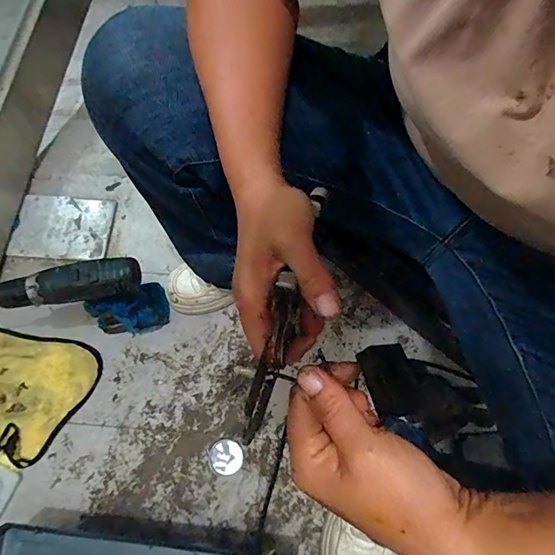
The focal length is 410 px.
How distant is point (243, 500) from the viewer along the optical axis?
645mm

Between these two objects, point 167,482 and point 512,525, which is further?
point 167,482

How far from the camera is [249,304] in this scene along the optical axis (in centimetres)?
25.5

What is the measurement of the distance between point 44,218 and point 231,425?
21.41 inches

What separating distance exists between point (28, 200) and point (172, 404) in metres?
0.508

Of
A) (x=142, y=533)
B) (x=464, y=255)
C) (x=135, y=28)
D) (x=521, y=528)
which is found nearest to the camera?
(x=521, y=528)

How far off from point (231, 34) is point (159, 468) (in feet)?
2.066

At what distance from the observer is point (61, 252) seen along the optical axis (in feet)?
2.593

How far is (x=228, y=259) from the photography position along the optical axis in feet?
1.925

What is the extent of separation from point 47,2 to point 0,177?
36.8 cm

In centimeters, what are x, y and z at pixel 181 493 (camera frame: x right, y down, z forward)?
(-15.3, 34.4, 64.9)

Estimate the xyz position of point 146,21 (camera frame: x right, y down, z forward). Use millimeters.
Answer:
(-109, -214, 342)

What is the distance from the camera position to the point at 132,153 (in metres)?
0.382

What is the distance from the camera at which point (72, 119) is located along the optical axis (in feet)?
3.125

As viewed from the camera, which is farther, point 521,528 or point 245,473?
point 245,473

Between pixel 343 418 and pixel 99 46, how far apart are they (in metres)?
0.359

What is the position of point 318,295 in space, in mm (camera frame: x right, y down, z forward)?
(24, 11, 235)

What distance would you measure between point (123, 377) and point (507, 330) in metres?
0.600

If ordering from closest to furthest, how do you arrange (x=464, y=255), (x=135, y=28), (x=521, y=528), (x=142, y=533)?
(x=521, y=528)
(x=135, y=28)
(x=464, y=255)
(x=142, y=533)

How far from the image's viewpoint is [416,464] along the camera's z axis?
0.192m

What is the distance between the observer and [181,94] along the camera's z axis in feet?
1.146

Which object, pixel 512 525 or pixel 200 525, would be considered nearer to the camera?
pixel 512 525

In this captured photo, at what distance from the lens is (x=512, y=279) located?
380 mm
